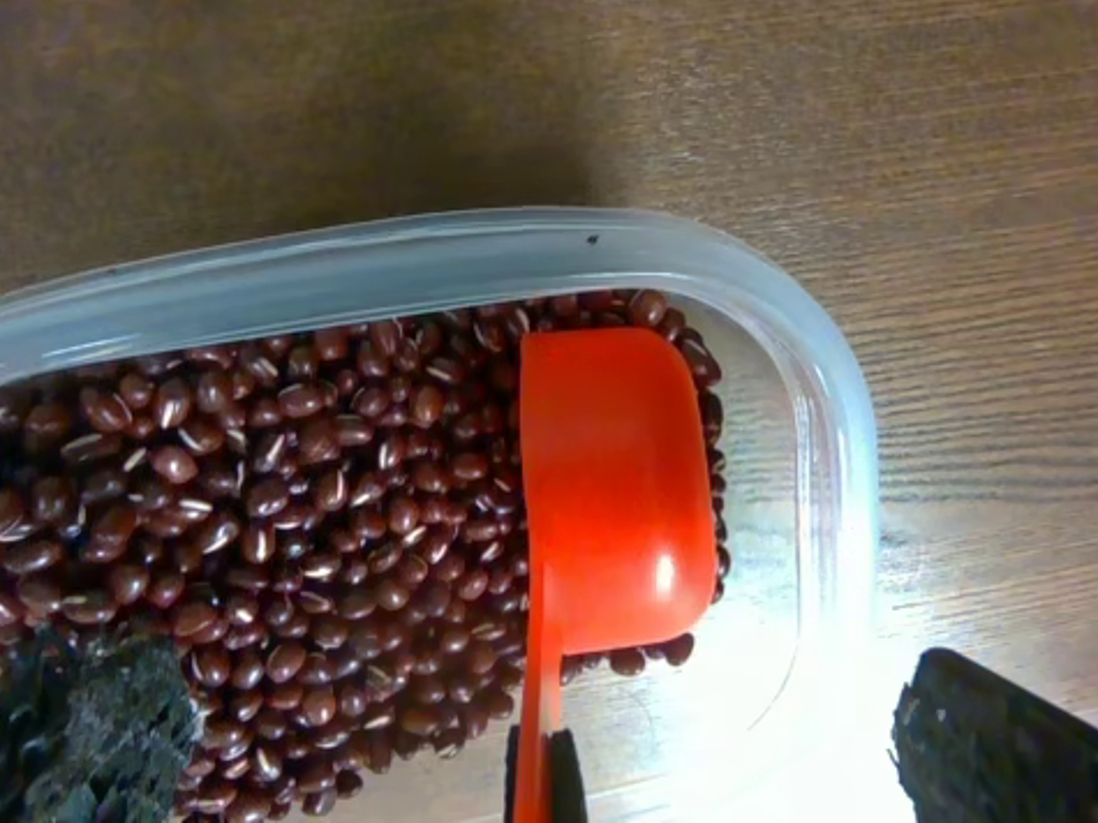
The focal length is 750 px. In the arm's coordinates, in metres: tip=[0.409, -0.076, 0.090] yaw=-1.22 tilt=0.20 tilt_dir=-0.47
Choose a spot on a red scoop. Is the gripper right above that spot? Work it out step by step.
Red scoop: at (618, 488)
Spot straight below the gripper: (514, 507)
Error right in the image ≈ 0.016 m
Error up in the image ≈ 0.011 m
Image right, in the arm's axes = (cos(yaw), sin(yaw)) = (cos(-1.22), sin(-1.22)) = (0.344, -0.939)
Image up, in the arm's axes = (-sin(yaw), cos(yaw)) = (0.939, 0.344)
Move = error right × image right + error up × image up = 0.016 × (0.344, -0.939) + 0.011 × (0.939, 0.344) = (0.016, -0.011) m
New position = tip + move = (0.409, -0.076) + (0.016, -0.011) = (0.425, -0.087) m
Length of the move = √(0.016² + (-0.011)²) = 0.019 m
Lined up (within 0.02 m)? 0.019 < 0.02, so yes
